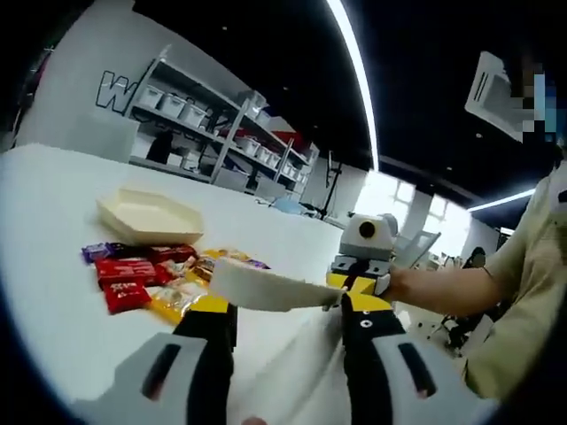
Input: So how far away from us is point <260, 130> in this picture, in m?
Output: roughly 2.95 m
Input: Guess how far point <294, 237> is from the lens. Use m.
Output: roughly 0.63 m
Input: Where along the depth axis is point <170, 115>, counting from the camera, in m?
Output: roughly 1.57 m
Input: Judge whether point <178, 180> lies more than 1.7 m away from the camera. Yes or no?
Output: no
Input: Say the depth of point <389, 119>. Use m.
Output: roughly 2.70 m
Input: Give the 3D distance separating point <389, 119> and point <386, 226>. Use m.
Output: roughly 3.46 m
Input: For this image, determine the depth of point <443, 216>. Use m.
Output: roughly 3.98 m
